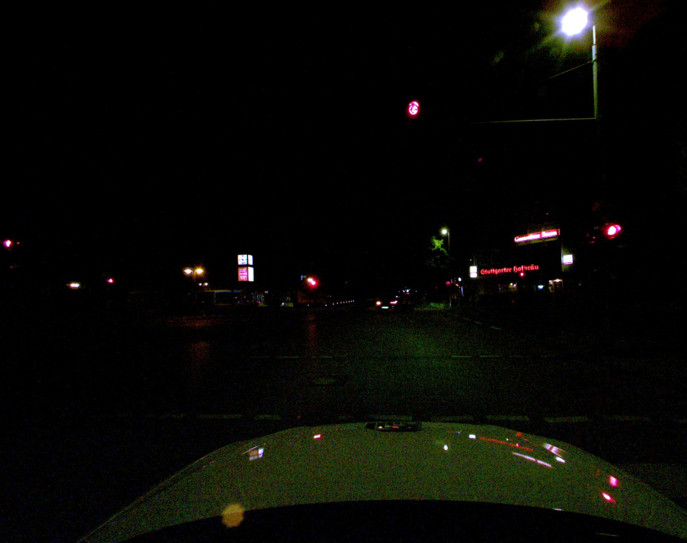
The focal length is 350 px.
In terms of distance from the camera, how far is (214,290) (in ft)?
173

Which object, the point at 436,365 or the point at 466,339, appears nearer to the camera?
the point at 436,365

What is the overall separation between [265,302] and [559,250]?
135ft

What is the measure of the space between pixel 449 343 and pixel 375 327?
5.53 meters

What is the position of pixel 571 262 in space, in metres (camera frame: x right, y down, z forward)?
(21.21, -0.94, 29.81)

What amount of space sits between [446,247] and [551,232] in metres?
11.5

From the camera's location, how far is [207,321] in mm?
24318

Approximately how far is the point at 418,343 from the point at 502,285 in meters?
35.3

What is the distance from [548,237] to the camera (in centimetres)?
3179

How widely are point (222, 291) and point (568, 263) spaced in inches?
1793

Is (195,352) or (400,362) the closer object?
(400,362)

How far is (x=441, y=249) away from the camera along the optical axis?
124 feet

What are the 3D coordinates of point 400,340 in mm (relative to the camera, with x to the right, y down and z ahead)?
(1872, 2207, 11073)

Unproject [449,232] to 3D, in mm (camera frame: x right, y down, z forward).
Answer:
(12189, -4463, 38354)

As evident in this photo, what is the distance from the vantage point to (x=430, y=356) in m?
7.96

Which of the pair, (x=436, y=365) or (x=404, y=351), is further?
(x=404, y=351)

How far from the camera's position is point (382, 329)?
14710 mm

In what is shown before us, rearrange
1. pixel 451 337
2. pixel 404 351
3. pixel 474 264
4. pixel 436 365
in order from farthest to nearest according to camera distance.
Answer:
pixel 474 264 → pixel 451 337 → pixel 404 351 → pixel 436 365

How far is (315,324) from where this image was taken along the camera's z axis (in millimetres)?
18694

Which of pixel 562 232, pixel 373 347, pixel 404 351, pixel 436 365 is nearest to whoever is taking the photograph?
pixel 436 365

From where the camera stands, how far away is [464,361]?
725cm

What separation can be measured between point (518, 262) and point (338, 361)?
32.7m

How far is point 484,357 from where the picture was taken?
25.3 feet
